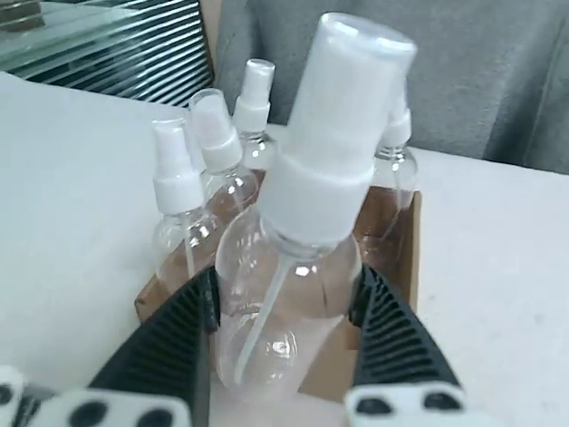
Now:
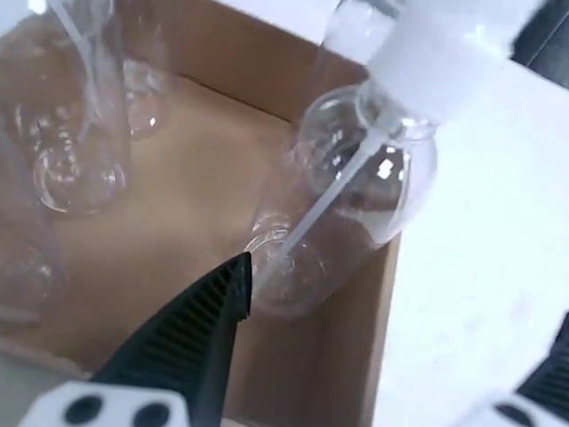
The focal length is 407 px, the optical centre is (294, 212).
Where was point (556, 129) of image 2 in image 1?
[548, 193]
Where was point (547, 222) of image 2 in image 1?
[551, 256]
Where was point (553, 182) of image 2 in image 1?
[551, 229]
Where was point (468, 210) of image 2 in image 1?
[486, 257]
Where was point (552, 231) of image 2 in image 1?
[557, 261]
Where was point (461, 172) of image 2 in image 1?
[475, 234]
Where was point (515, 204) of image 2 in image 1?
[522, 248]
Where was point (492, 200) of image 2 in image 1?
[503, 248]
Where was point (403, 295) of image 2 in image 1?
[447, 315]
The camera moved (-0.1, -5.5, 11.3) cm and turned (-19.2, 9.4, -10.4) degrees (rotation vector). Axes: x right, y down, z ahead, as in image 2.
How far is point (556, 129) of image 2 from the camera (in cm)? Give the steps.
In image 1: (548, 193)
Lens distortion: small
With the camera's turn undone = (548, 193) rotated by (19.2, -9.4, 10.4) degrees = (485, 98)
Shift in x = 485 - 556 = -71 px
Pixels from centre = 485 - 294 = 191 px
Depth = (focal length * move right - pixels from centre * move ahead) / shift = (407 * (-0.1) - 191 * 11.3) / (-71) = (-40.7 - 2158.3) / (-71) = -2199 / (-71) = 31.0 cm
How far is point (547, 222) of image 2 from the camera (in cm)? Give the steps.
In image 1: (551, 256)
Lens distortion: small
With the camera's turn undone = (551, 256) rotated by (19.2, -9.4, 10.4) degrees = (467, 157)
Shift in x = 467 - 547 = -80 px
Pixels from centre = 467 - 294 = 173 px
Depth = (focal length * move right - pixels from centre * move ahead) / shift = (407 * (-0.1) - 173 * 11.3) / (-80) = (-40.7 - 1954.9) / (-80) = -1995.6 / (-80) = 24.9 cm
